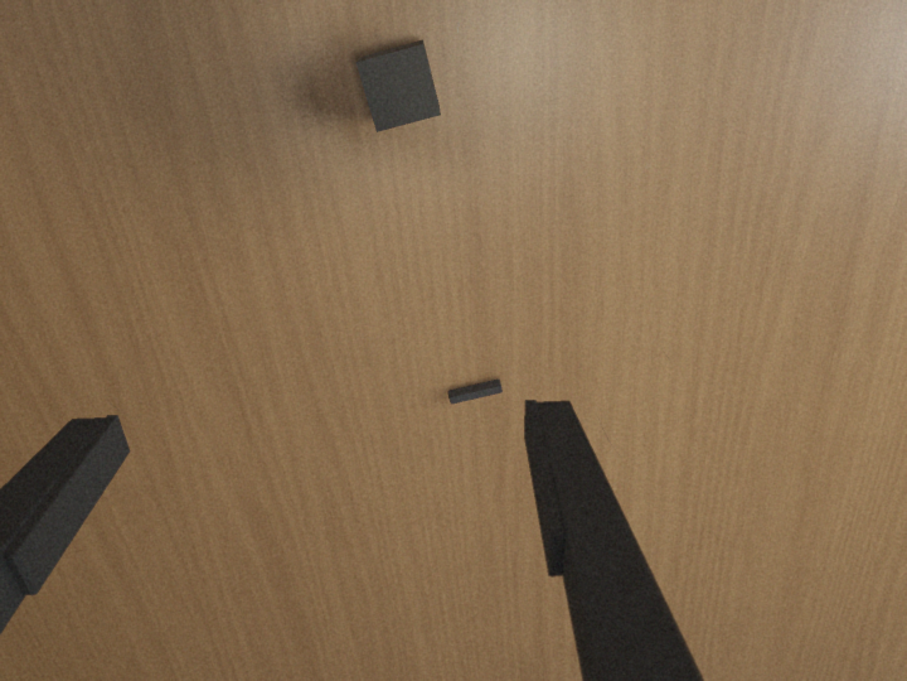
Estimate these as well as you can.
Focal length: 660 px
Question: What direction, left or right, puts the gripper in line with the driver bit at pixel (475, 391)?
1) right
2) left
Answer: 1

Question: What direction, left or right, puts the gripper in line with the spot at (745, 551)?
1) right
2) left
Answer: 1

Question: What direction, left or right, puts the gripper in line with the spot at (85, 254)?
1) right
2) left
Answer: 2

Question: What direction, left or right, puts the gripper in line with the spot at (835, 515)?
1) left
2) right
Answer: 2

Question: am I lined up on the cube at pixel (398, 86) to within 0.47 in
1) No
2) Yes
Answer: 1

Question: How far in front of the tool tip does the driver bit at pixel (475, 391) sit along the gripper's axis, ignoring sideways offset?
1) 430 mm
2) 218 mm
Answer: 2

